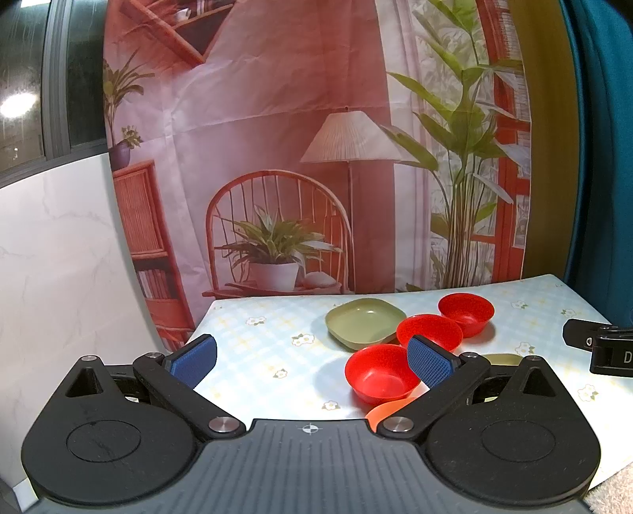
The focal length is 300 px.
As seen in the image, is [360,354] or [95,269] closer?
[360,354]

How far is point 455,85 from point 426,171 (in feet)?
0.736

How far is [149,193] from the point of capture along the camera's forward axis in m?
0.739

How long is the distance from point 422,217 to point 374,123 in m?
0.248

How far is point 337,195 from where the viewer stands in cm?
67.7

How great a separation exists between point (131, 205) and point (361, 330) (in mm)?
735

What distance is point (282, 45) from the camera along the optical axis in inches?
20.78

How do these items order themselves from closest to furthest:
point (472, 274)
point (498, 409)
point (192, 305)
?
point (498, 409) → point (472, 274) → point (192, 305)

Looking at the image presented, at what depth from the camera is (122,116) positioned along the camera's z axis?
0.649 metres

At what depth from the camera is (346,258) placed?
747 millimetres

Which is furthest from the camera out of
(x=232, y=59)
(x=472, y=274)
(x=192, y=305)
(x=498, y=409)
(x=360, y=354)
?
(x=192, y=305)

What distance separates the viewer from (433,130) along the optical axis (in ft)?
1.875

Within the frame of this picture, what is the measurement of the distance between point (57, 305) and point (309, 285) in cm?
81.0

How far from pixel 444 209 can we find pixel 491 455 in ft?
2.275

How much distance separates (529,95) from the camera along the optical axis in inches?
18.49

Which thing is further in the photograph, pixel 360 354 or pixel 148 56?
pixel 148 56

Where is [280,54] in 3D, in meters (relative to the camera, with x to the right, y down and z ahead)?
(-0.063, -0.480, 0.539)

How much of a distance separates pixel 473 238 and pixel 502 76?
421 millimetres

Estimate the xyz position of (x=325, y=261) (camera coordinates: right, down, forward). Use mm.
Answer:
(42, -15, 758)

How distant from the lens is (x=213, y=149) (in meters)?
0.664

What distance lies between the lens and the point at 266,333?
58.8 centimetres

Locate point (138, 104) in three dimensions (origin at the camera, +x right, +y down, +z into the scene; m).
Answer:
(-0.472, -0.450, 0.630)

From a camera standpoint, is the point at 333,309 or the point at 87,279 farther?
the point at 87,279
